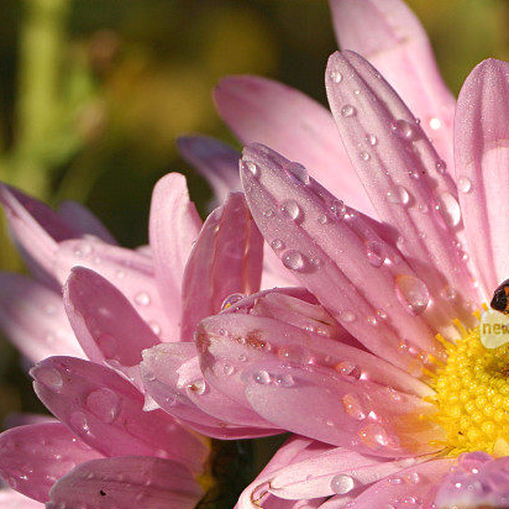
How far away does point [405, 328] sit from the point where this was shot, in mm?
approximately 112mm
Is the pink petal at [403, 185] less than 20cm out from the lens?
yes
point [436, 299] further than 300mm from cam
no
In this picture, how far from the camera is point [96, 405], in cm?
approximately 10.2cm
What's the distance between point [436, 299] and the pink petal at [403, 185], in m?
approximately 0.012m
